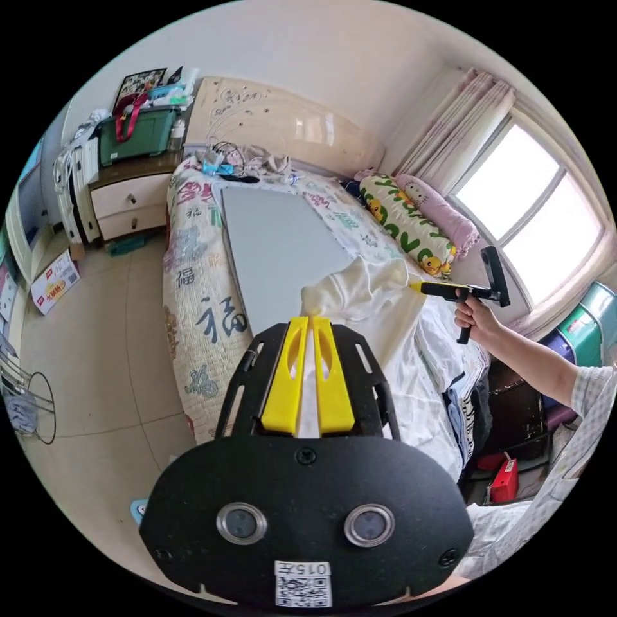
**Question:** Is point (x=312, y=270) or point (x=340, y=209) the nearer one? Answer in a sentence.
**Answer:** From the camera's viewpoint, the closer of point (x=312, y=270) and point (x=340, y=209) is point (x=312, y=270).

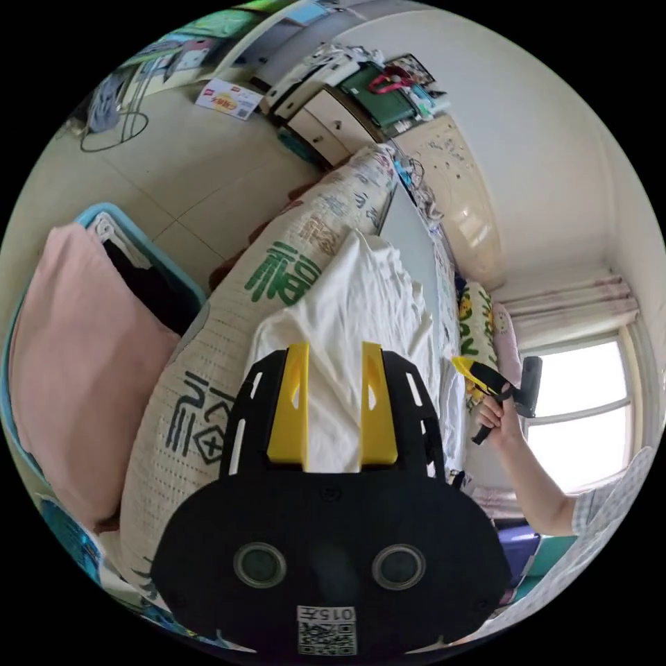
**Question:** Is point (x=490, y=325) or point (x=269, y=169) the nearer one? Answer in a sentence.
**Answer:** From the camera's viewpoint, the closer of point (x=490, y=325) and point (x=269, y=169) is point (x=269, y=169).

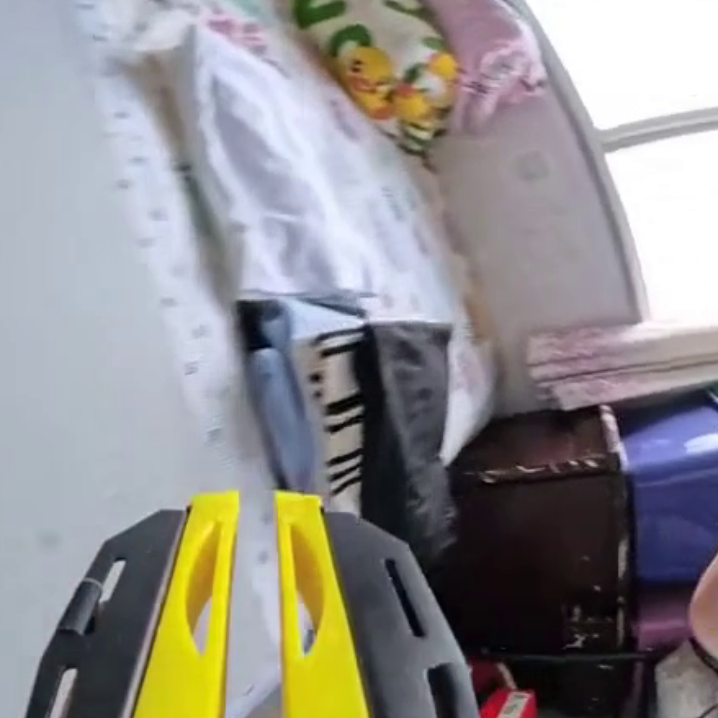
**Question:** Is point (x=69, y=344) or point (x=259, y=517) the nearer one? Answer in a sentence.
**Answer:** From the camera's viewpoint, the closer of point (x=69, y=344) and point (x=259, y=517) is point (x=69, y=344).

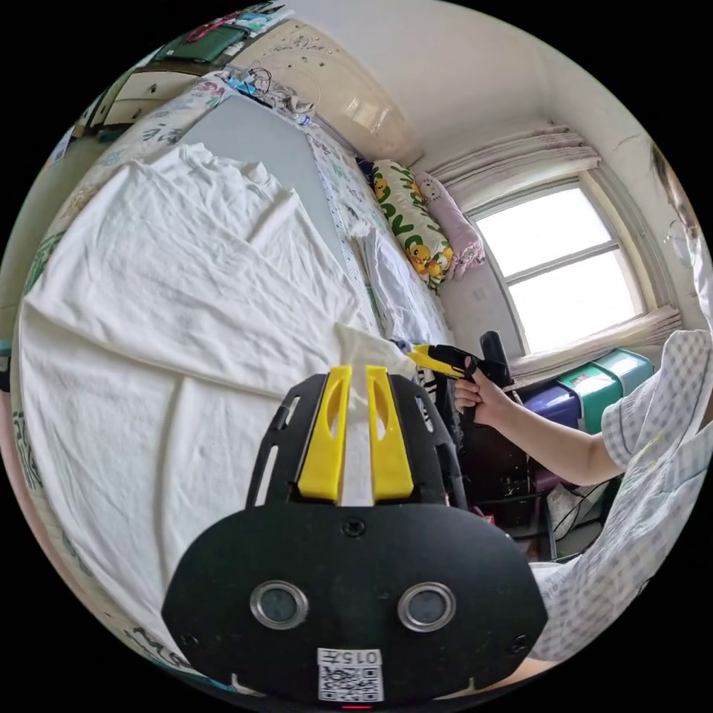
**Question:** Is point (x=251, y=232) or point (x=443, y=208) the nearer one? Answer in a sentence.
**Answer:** From the camera's viewpoint, the closer of point (x=251, y=232) and point (x=443, y=208) is point (x=251, y=232).

